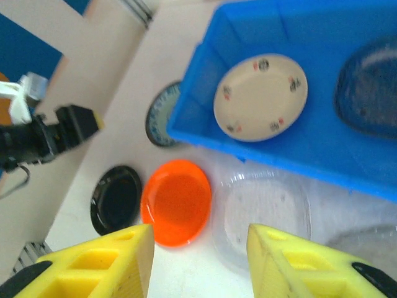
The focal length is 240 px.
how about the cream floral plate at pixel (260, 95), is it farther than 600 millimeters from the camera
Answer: nope
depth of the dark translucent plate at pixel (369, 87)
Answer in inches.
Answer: It's about 12.8 inches away.
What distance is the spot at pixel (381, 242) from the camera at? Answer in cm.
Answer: About 27.8 centimeters.
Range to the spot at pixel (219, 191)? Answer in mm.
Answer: That's 404 millimeters.
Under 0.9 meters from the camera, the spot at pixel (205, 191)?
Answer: yep
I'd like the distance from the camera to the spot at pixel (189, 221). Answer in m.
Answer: 0.408 meters or so.
